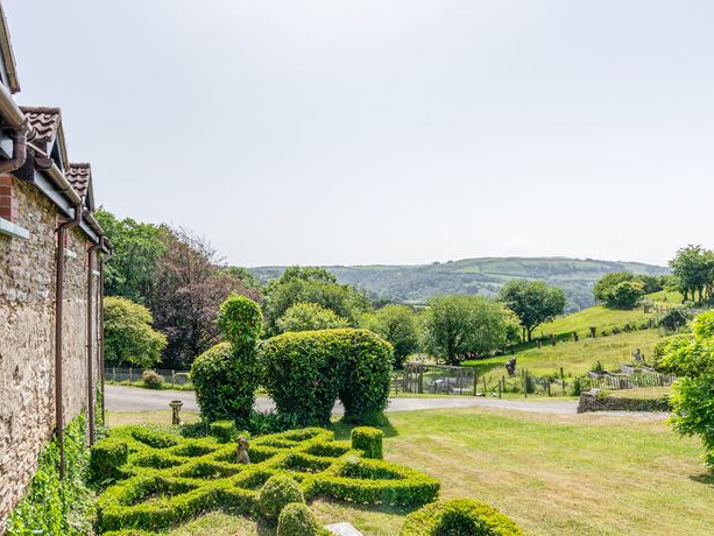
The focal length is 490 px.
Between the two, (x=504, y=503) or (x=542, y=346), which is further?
(x=542, y=346)

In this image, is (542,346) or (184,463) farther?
(542,346)

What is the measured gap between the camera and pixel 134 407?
2096 cm

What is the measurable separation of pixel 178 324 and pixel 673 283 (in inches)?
2868

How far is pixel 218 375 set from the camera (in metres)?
16.1

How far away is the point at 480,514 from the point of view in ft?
27.0

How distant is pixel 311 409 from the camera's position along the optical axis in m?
17.2

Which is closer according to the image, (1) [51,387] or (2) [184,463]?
(1) [51,387]

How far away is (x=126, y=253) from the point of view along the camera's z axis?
38888 millimetres

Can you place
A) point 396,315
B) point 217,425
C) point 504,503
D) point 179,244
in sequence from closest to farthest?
1. point 504,503
2. point 217,425
3. point 179,244
4. point 396,315

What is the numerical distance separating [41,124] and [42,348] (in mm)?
3304

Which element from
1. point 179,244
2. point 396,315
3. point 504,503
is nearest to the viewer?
point 504,503

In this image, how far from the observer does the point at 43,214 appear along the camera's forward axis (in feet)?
22.9

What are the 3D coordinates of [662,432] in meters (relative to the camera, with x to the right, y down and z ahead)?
(10.44, 5.69, 17.93)

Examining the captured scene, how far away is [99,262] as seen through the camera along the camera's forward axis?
48.5 feet

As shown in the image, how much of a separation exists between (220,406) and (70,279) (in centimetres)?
796

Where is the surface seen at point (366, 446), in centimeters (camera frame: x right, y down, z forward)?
(21, 475, 1309)

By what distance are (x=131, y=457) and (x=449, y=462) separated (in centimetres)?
849

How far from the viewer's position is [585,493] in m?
11.4

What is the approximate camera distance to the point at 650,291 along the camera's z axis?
8293cm

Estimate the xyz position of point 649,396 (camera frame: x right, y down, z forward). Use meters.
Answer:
(12.44, 5.53, 22.25)

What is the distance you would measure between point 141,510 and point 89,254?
259 inches

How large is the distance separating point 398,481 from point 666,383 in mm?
24256
